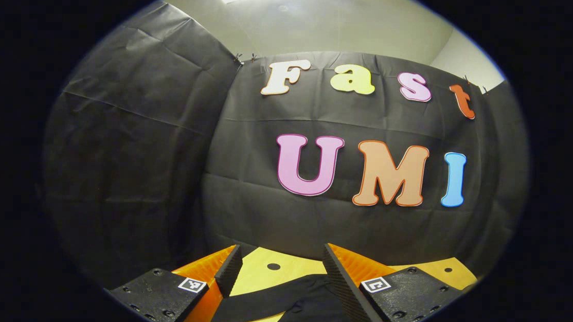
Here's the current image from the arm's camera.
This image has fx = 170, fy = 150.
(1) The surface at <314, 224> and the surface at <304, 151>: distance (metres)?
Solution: Roughly 0.373m.
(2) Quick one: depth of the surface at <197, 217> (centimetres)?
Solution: I'd say 74.9cm.
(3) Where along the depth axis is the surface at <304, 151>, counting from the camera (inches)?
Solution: It's 29.4in away.
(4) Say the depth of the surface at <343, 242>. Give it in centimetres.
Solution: 57.2cm.
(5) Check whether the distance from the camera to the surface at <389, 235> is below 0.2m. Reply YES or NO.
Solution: NO
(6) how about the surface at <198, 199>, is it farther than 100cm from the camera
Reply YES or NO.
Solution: NO
